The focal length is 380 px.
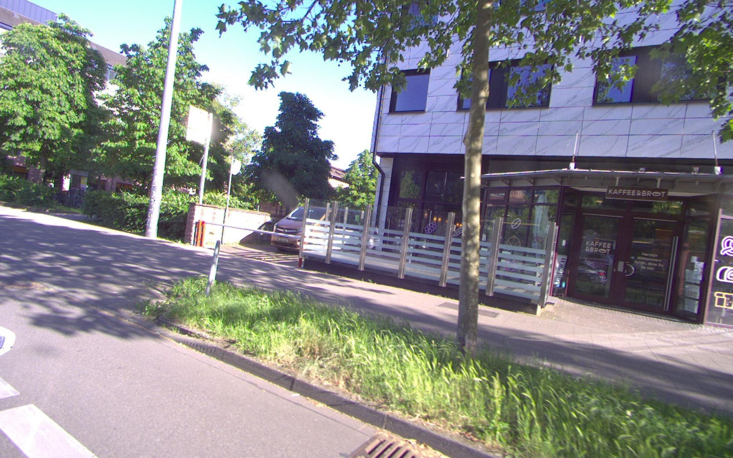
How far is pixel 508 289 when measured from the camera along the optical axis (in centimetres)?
898

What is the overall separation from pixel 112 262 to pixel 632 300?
50.0 feet

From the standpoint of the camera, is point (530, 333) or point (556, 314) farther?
point (556, 314)

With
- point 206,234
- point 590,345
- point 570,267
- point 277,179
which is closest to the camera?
point 590,345

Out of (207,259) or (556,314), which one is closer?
(556,314)

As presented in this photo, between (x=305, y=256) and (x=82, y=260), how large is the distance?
560 cm

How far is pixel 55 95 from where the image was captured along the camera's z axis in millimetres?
22789

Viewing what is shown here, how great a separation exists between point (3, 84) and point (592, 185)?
98.0ft

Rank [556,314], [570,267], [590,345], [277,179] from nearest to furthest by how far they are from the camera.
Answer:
[590,345], [556,314], [570,267], [277,179]

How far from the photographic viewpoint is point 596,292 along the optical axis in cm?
1281

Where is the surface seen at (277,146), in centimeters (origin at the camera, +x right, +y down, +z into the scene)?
(-657, -643, 2722)

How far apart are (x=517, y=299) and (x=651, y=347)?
2591 mm

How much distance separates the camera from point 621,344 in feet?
22.2

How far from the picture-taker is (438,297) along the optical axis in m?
9.50

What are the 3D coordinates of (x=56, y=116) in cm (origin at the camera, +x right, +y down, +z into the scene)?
(-1871, -709, 2263)

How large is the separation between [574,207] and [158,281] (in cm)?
1098

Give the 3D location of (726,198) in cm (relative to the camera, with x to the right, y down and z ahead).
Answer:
(849, -93, 893)

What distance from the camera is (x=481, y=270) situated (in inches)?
170

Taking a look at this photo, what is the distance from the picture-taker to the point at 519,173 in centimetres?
1122

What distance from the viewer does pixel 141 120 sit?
62.1 ft

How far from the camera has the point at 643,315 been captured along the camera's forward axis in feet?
31.9

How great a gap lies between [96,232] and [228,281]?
408 inches
